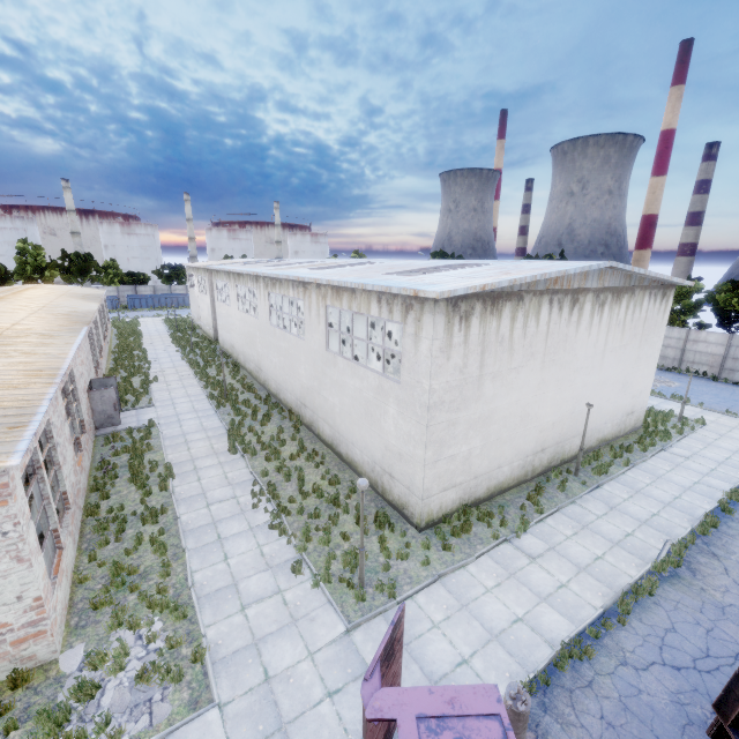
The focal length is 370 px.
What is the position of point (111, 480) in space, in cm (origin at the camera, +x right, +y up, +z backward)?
(-1061, -458, -1520)

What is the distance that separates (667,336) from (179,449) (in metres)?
39.7

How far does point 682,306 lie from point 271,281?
3584cm

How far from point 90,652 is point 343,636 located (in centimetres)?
553

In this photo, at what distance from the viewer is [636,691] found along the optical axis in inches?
316

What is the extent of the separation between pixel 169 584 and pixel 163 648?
1.94 m

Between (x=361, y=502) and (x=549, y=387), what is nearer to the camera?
(x=361, y=502)

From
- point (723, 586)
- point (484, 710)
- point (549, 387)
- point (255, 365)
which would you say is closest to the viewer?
point (484, 710)

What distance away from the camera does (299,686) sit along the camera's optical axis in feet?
26.2

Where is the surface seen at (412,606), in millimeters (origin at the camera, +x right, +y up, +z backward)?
(1159, -6352, -9891)

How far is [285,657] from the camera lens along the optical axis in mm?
8570

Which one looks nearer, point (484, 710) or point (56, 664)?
point (484, 710)

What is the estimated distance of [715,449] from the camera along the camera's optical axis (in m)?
18.7

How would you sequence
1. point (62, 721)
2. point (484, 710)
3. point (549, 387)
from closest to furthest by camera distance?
point (484, 710), point (62, 721), point (549, 387)

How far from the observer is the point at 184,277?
75.2 metres

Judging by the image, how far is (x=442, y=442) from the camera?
12078 millimetres

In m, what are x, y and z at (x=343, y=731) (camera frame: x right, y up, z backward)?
(-0.51, -7.10, -7.24)

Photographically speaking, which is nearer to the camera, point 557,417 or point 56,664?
point 56,664

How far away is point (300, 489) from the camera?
14.5 meters

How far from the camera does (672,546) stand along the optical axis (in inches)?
467

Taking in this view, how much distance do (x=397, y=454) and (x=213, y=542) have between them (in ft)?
22.0

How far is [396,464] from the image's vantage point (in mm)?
13195

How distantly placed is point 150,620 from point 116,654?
112cm
